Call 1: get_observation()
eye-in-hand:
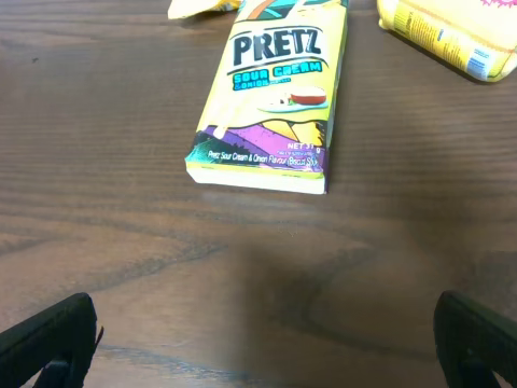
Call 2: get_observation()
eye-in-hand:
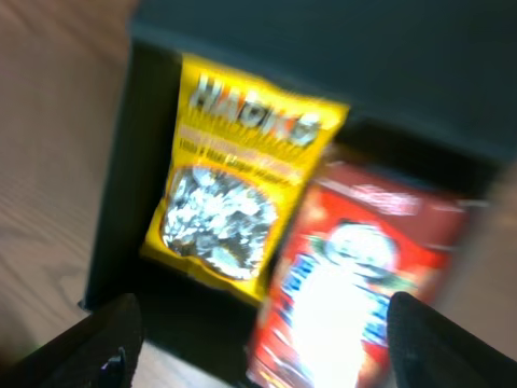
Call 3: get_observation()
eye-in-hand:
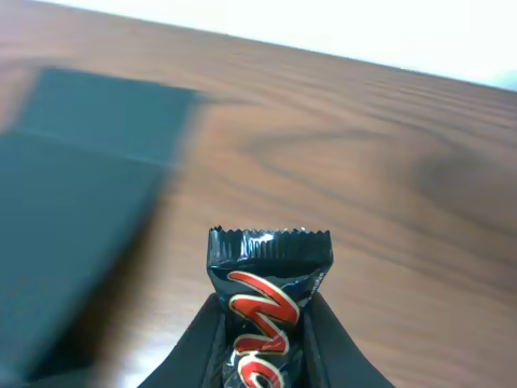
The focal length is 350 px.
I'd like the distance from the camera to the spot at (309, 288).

7.2 centimetres

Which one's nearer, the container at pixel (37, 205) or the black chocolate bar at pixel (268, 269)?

the black chocolate bar

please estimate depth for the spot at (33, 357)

20.4 centimetres

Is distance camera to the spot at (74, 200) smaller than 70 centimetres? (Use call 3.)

yes

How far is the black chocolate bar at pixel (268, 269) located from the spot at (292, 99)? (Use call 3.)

25.8 centimetres

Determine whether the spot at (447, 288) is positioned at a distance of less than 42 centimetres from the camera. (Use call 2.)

yes

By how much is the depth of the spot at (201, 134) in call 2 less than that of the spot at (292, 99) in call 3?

6.9 centimetres

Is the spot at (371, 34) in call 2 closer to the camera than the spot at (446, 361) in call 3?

yes

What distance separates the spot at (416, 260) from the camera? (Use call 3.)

24.8 centimetres

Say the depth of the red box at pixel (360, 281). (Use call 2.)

17.7 centimetres

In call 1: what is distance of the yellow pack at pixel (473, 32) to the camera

19.5 centimetres

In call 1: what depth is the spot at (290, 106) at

19.3 centimetres

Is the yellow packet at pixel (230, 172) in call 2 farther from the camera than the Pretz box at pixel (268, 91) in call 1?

yes

